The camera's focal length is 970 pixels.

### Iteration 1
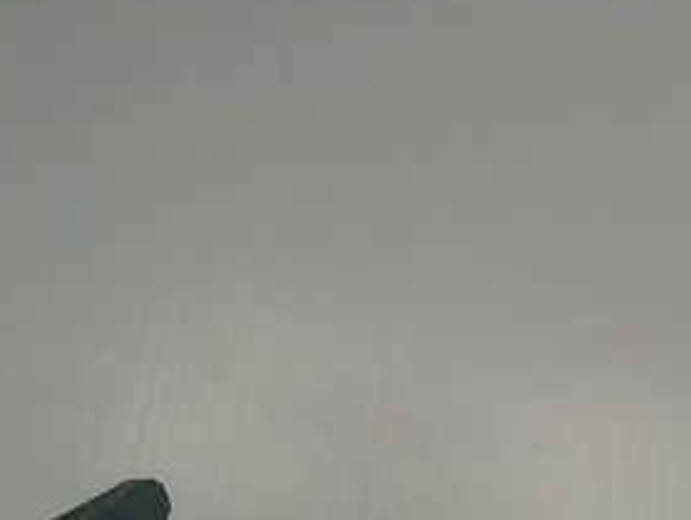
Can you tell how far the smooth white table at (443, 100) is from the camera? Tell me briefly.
Somewhere near 37.1 cm.
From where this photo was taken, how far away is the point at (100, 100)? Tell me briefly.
About 36.5 cm from the camera.
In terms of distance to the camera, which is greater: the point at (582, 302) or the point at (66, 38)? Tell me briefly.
The point at (66, 38).

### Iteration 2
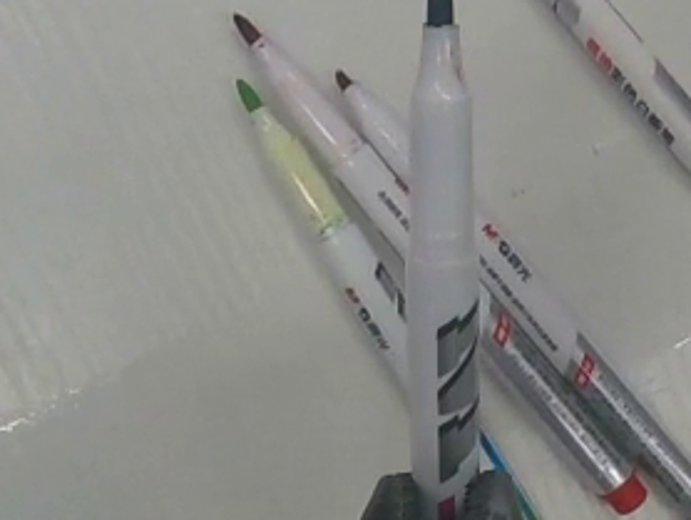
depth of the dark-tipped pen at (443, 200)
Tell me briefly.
Roughly 12.5 cm.

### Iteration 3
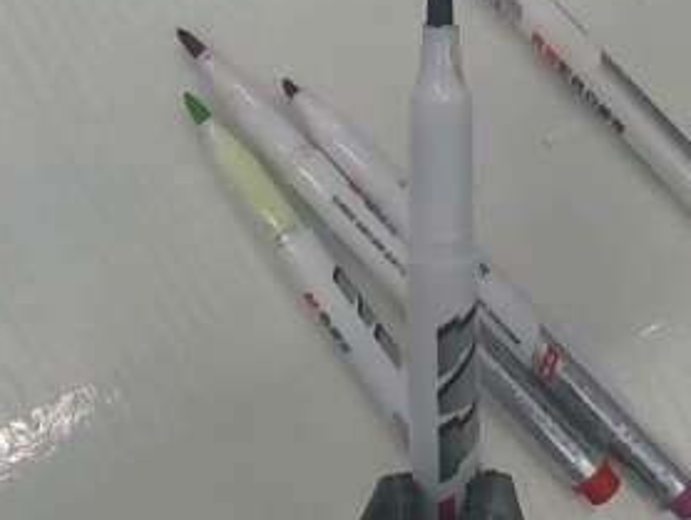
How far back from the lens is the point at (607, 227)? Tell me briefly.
Roughly 21.6 cm from the viewpoint.
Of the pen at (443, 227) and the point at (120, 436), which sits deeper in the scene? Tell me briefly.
the point at (120, 436)
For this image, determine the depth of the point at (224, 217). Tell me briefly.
Estimated at 20.8 cm.
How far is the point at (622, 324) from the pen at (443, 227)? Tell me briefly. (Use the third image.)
roughly 10.4 cm

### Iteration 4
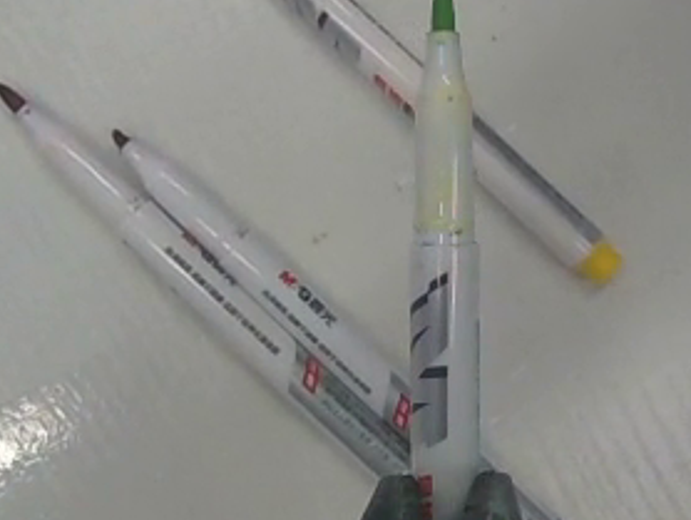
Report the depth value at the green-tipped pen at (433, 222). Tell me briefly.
Its depth is about 13.6 cm.
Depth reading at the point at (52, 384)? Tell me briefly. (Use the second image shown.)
Approximately 20.2 cm.
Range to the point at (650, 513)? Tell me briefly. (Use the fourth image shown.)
21.7 cm from the camera.
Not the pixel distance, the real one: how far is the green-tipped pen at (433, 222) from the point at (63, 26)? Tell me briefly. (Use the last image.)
About 11.0 cm apart.
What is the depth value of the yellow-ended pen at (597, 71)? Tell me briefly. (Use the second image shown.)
About 21.3 cm.
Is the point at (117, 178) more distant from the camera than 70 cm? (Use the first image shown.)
no
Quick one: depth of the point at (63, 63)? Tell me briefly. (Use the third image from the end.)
Estimated at 20.3 cm.
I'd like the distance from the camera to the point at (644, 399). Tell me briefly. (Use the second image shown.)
The depth is 21.3 cm.
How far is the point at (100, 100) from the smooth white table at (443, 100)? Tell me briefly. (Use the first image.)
roughly 12.3 cm
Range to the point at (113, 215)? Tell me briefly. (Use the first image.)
Depth: 34.2 cm.
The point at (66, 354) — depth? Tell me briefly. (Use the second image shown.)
It's roughly 20.2 cm from the lens.
